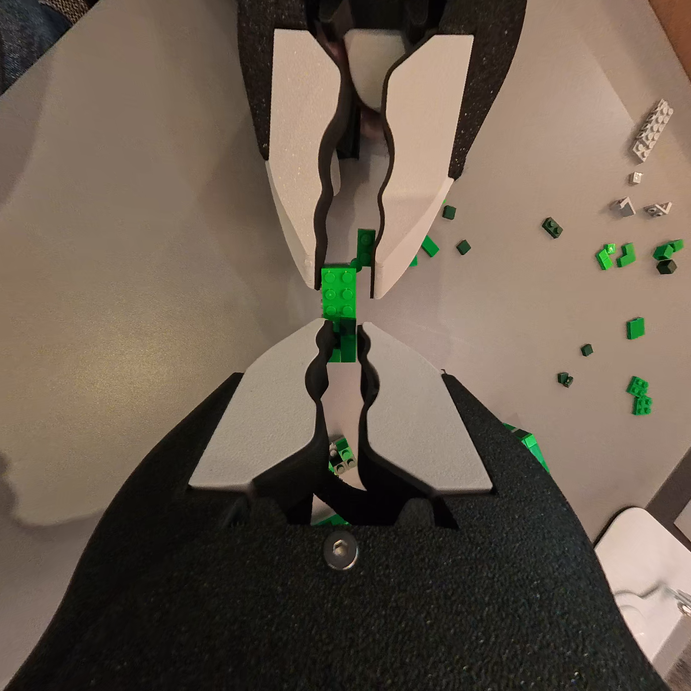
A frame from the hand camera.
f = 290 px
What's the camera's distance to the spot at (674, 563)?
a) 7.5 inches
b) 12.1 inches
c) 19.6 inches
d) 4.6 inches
b)
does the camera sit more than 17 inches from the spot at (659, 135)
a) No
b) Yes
a)
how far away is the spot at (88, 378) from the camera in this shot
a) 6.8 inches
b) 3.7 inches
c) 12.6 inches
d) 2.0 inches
a)
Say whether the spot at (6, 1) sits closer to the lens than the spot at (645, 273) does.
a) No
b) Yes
b)
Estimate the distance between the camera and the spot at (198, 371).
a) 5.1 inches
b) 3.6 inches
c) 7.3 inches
c)
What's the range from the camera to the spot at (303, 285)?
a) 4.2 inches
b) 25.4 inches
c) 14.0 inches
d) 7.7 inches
d)
